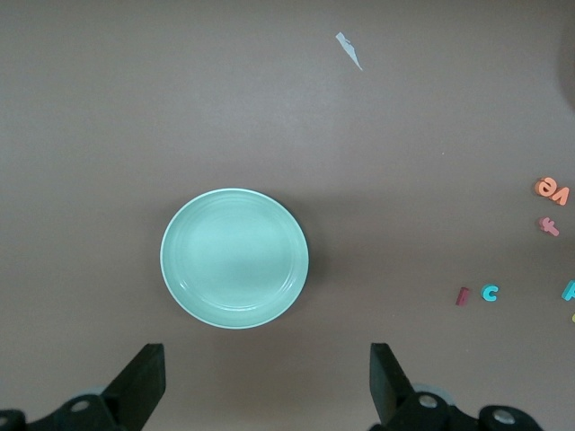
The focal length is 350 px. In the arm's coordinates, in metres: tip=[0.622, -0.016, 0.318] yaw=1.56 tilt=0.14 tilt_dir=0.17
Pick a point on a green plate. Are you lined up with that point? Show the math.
Green plate: at (234, 259)
Where the gripper would land: (276, 214)
Offset right in the image ≈ -0.060 m
Offset up in the image ≈ -0.065 m
Image right, in the arm's axes = (cos(yaw), sin(yaw)) = (cos(1.56), sin(1.56)) = (0.011, 1.000)
Image up, in the arm's axes = (-sin(yaw), cos(yaw)) = (-1.000, 0.011)
Move = offset right × image right + offset up × image up = -0.060 × (0.011, 1.000) + (-0.065) × (-1.000, 0.011) = (0.064, -0.061) m
New position = tip + move = (0.622, -0.016) + (0.064, -0.061) = (0.686, -0.077) m
Length of the move = √(0.064² + (-0.061)²) = 0.088 m
Lined up (within 0.02 m)? 0.088 ≥ 0.02, so no
